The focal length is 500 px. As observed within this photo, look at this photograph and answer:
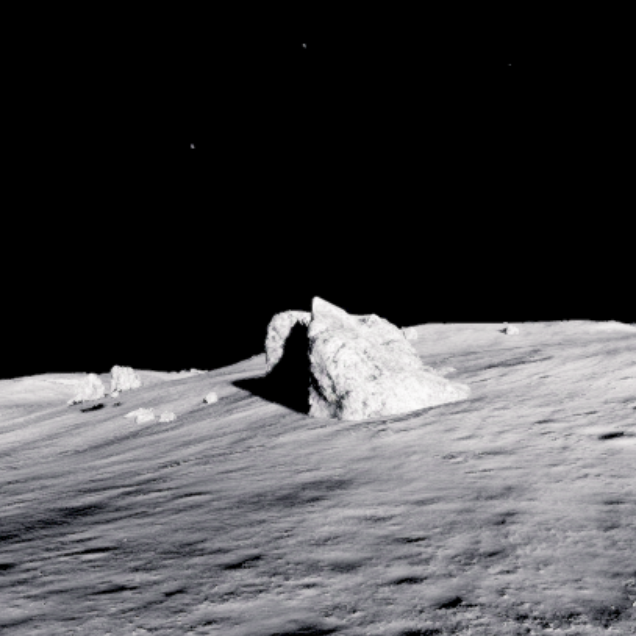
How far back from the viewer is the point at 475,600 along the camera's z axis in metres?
7.79

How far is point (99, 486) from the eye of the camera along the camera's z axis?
2057cm

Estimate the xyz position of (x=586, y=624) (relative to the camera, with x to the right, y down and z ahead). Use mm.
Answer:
(3602, 4129, 7019)

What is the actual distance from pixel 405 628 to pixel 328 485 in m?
8.74

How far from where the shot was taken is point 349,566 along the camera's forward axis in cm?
942

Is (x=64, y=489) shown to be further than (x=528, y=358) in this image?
No

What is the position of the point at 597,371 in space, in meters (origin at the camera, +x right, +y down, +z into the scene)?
(15.68, 3.04, 28.76)

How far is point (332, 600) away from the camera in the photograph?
804 cm

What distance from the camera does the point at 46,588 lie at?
30.9 ft

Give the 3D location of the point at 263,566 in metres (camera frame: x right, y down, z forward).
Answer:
(-1.04, 4.71, 9.61)

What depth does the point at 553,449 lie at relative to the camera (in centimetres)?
1761

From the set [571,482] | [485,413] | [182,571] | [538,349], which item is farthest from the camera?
[538,349]

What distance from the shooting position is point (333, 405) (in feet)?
94.1

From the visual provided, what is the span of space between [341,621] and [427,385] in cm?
2116

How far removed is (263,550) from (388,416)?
55.3 ft

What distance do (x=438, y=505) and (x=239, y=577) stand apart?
226 inches

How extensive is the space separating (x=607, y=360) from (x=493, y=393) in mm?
8436

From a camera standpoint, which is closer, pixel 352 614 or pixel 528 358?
pixel 352 614

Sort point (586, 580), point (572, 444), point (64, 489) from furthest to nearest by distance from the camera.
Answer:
1. point (64, 489)
2. point (572, 444)
3. point (586, 580)

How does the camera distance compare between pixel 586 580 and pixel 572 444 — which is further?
pixel 572 444

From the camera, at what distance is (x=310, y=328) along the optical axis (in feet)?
99.7

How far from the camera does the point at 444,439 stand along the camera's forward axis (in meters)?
20.3

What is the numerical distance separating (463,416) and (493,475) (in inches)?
358
